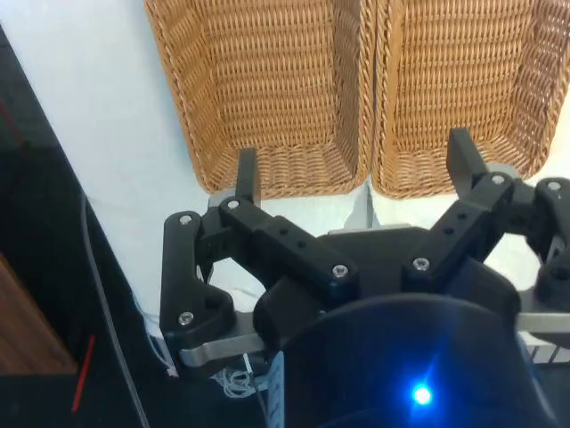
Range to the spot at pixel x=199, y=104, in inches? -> 22.6
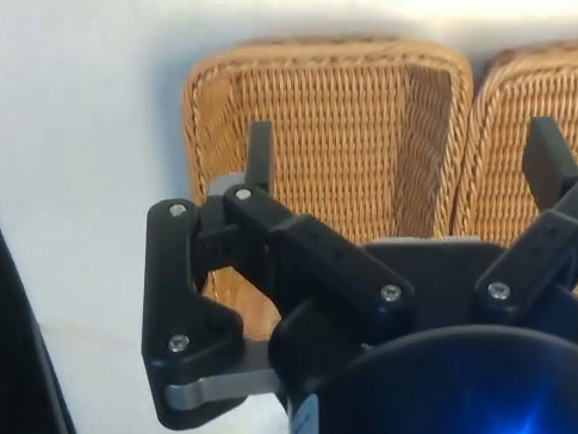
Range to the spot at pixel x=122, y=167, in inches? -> 23.4
